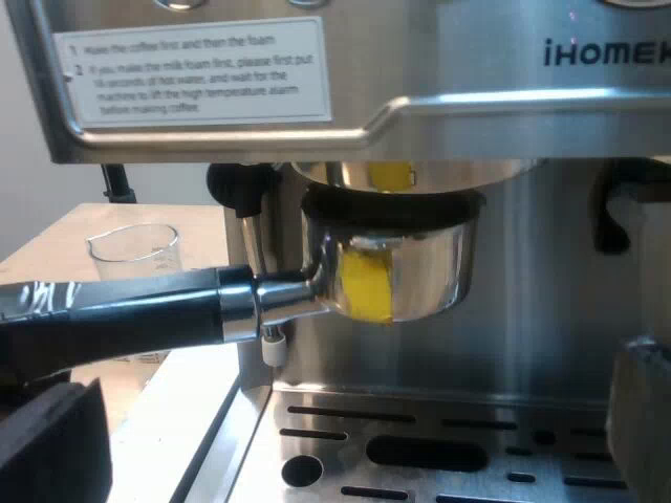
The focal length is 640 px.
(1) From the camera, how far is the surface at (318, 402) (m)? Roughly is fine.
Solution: The surface at (318, 402) sits about 0.34 metres away.
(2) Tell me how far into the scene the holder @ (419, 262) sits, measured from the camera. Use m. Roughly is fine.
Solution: It's about 0.20 metres away.
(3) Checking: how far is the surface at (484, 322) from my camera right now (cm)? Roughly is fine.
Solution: 31 centimetres, roughly.
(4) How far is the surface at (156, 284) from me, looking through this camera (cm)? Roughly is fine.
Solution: 22 centimetres, roughly.
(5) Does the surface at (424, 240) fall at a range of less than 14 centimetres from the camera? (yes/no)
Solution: No.
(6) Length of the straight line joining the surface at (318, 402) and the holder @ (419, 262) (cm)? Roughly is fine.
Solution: I get 16 centimetres.
